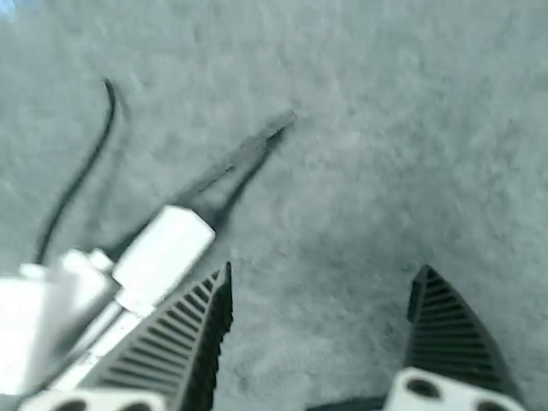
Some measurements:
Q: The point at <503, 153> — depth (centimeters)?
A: 21.7 cm.
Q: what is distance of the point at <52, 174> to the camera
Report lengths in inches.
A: 8.4 in.
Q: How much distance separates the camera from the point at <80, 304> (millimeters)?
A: 189 mm.
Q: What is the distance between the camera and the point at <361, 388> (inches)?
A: 7.9 in.
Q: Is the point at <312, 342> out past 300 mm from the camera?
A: No.
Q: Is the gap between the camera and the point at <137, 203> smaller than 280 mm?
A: Yes.
